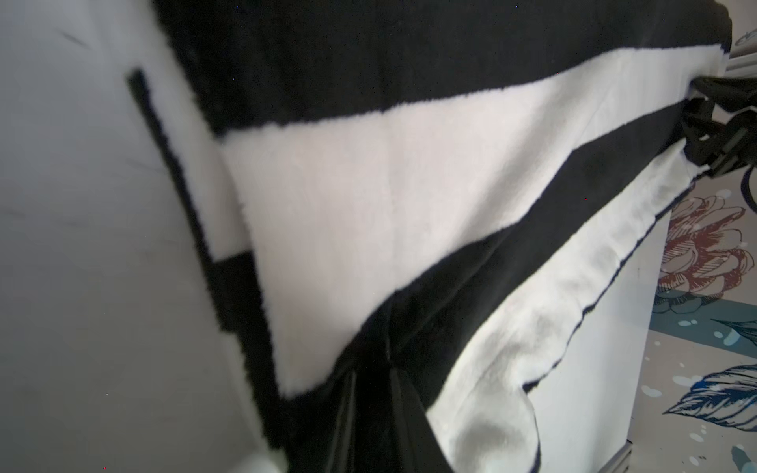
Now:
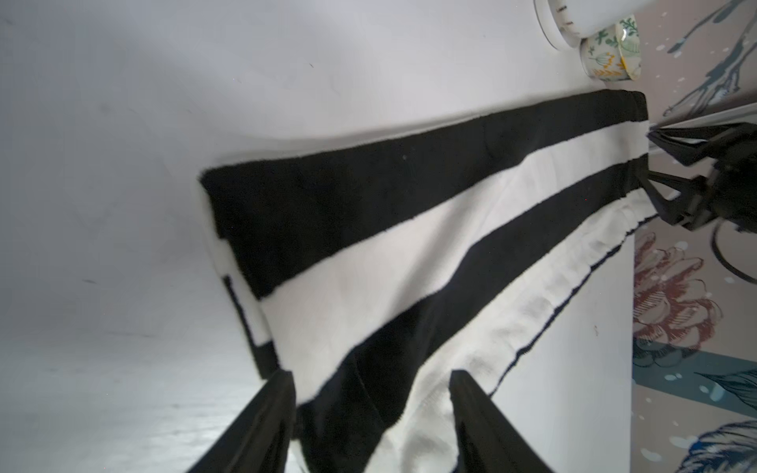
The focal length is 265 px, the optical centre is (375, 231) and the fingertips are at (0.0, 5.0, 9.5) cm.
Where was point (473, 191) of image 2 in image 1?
[580, 72]
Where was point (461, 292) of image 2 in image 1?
[540, 223]
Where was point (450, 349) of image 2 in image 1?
[517, 300]
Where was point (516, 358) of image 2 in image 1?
[582, 318]
